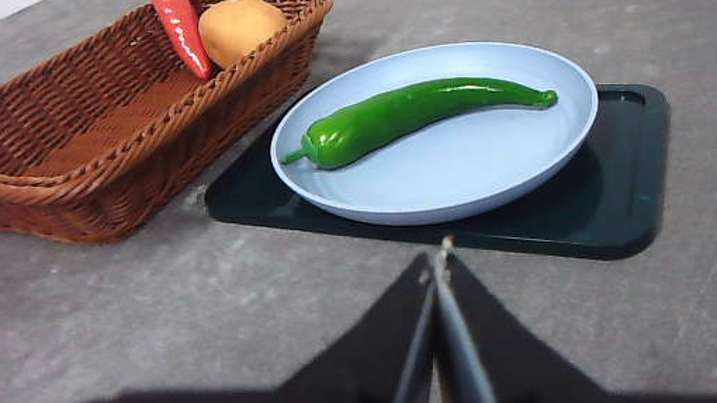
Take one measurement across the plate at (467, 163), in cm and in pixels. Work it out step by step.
Actual size ≈ 18.9 cm
Opposite edges: (274, 166), (596, 102)
Size in the image = √((596 - 274)² + (166 - 102)²) = 328 px
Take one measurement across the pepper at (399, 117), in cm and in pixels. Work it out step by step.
Actual size ≈ 14.4 cm
Opposite edges: (301, 146), (519, 84)
Size in the image = √((519 - 301)² + (146 - 84)²) = 227 px
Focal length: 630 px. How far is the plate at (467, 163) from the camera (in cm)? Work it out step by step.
Depth = focal length · actual size / size in the image = 630 · 18.9 / 328 = 36.3 cm
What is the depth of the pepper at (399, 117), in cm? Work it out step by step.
Depth = focal length · actual size / size in the image = 630 · 14.4 / 227 = 40.0 cm
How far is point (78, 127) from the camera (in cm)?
49.2
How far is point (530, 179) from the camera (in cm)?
31.1
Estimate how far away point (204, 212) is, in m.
0.390
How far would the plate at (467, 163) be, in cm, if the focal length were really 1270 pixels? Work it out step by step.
Depth = focal length · actual size / size in the image = 1270 · 18.9 / 328 = 73.2 cm
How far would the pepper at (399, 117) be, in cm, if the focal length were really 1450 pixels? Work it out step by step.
Depth = focal length · actual size / size in the image = 1450 · 14.4 / 227 = 92.0 cm
